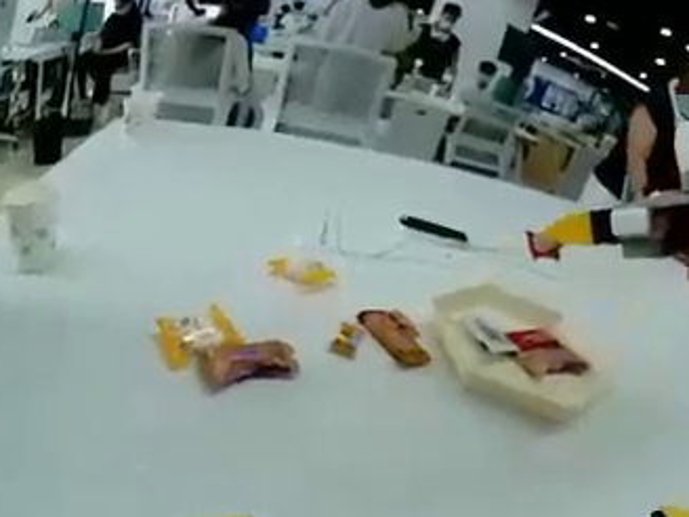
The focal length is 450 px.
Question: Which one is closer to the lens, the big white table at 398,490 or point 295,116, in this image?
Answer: The big white table at 398,490.

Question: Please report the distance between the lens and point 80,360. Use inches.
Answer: 13.2 inches.

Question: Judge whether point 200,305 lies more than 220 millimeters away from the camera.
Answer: Yes.

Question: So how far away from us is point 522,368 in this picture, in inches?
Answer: 17.2 inches.

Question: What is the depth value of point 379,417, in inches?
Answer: 14.0 inches.

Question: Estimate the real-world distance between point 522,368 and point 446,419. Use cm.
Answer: 12.7 centimeters.

